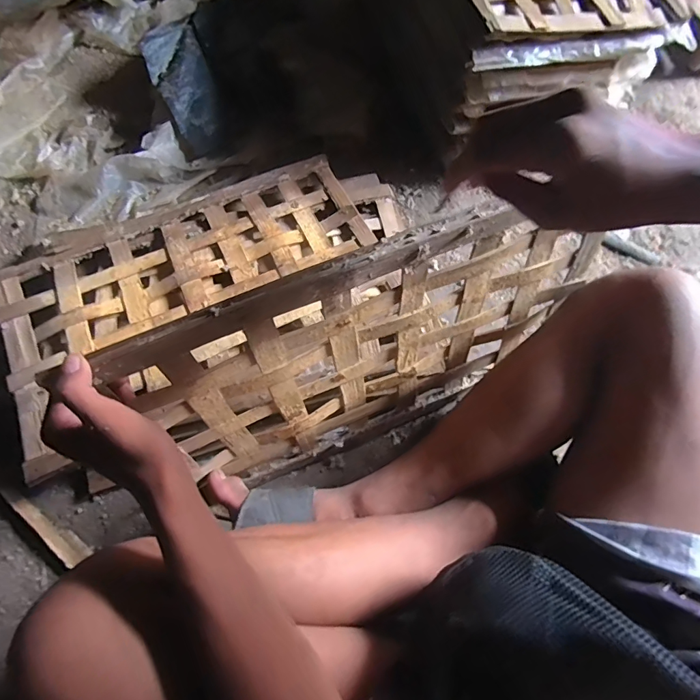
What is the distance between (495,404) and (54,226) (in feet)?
2.526

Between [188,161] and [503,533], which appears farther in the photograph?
[188,161]

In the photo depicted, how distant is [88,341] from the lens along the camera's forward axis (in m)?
0.576

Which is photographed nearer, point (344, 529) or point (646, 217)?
point (646, 217)

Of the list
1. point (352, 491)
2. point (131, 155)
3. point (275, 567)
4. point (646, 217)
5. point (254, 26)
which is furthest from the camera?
point (254, 26)

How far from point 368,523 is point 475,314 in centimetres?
26.1

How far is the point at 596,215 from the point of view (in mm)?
258

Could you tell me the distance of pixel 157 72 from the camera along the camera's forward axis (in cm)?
82.2

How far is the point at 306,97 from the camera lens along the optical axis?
33.75 inches

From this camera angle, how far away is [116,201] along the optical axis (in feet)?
2.502

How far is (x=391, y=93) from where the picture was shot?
2.742 feet

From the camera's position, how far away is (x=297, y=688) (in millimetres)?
290

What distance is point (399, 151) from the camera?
809 millimetres

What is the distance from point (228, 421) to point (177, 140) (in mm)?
612

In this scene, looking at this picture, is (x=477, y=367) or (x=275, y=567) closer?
(x=275, y=567)

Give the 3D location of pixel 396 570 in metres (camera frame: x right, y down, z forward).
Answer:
(0.045, 0.214, 0.413)

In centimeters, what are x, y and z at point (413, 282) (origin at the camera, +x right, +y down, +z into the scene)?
(5.9, -6.2, 39.0)

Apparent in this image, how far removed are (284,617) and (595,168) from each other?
36.2cm

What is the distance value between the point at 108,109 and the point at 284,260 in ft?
1.959

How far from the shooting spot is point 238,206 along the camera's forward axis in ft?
2.244

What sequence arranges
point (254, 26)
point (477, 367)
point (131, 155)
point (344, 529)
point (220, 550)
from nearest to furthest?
point (220, 550) < point (344, 529) < point (477, 367) < point (131, 155) < point (254, 26)

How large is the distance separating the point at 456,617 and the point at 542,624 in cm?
6.5

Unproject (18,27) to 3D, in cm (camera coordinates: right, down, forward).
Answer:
(-68.7, -66.8, 87.9)
